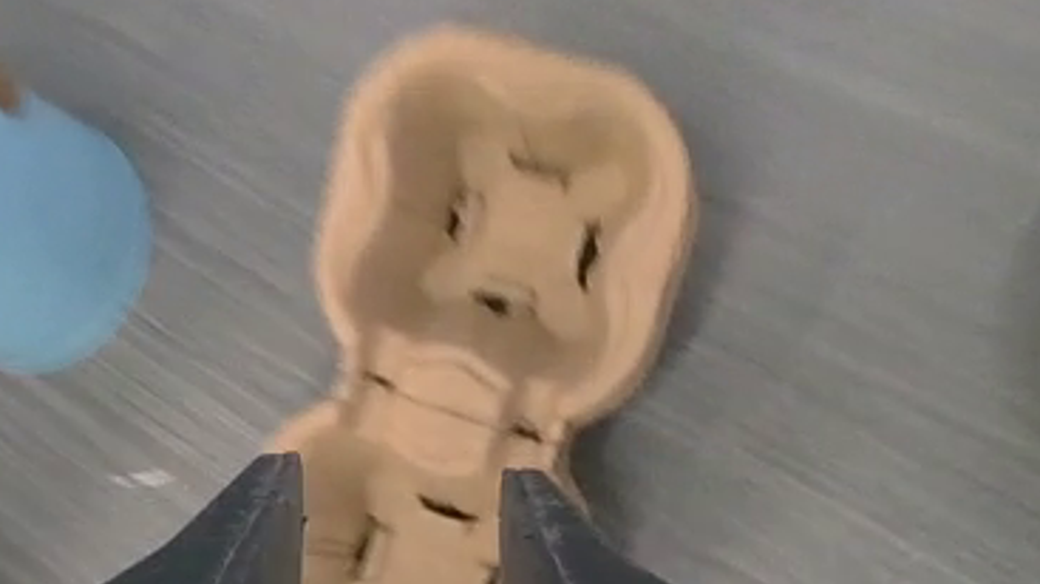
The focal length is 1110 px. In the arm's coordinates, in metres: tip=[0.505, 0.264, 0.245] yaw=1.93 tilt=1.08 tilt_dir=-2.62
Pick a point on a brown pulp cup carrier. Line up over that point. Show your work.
Brown pulp cup carrier: pixel (485, 350)
Going straight down, the gripper lands at: (603, 537)
Offset right in the picture ≈ -0.026 m
Offset up in the picture ≈ 0.053 m
Picture right, in the arm's axes = (cos(yaw), sin(yaw)) = (cos(1.93), sin(1.93)) = (-0.352, 0.936)
Picture up, in the arm's axes = (-sin(yaw), cos(yaw)) = (-0.936, -0.352)
Move = offset right × picture right + offset up × picture up = -0.026 × (-0.352, 0.936) + 0.053 × (-0.936, -0.352) = (-0.040, -0.043) m
New position = tip + move = (0.505, 0.264) + (-0.040, -0.043) = (0.465, 0.221) m
Distance to move = √((-0.040)² + (-0.043)²) = 0.059 m
Lined up before the move (within 0.02 m)? 0.059 ≥ 0.02, so no
